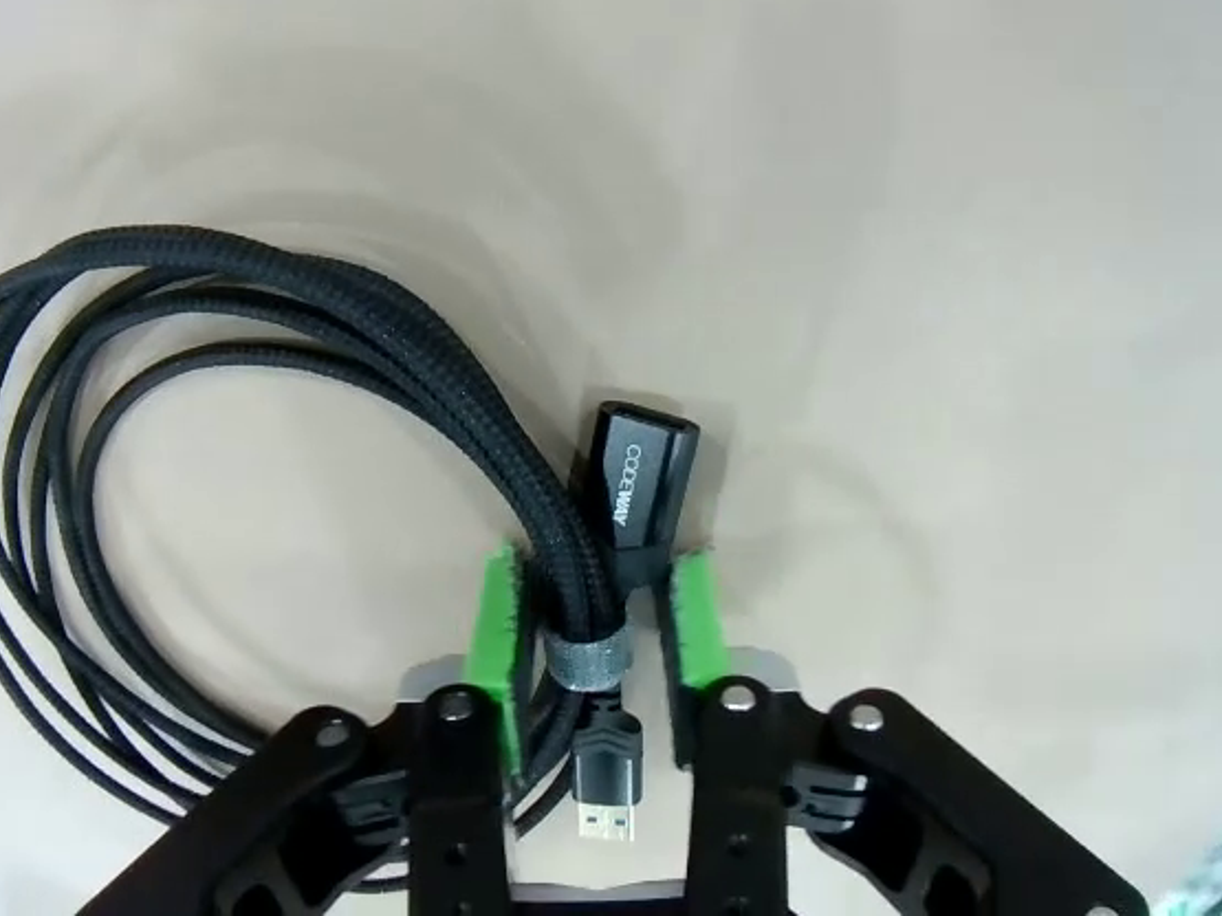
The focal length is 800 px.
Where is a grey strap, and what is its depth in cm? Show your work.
Position in the image: (595, 663)
Endpoints: (548, 662), (631, 657)
Apparent size = √((631 - 548)² + (662 - 657)²) = 83 px
Physical size ≈ 1.5 cm
Depth = focal length · physical size / apparent size = 800 · 1.5 / 83 = 14.5 cm
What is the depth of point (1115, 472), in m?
0.141
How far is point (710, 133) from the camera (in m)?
0.125
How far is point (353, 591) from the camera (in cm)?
16.0
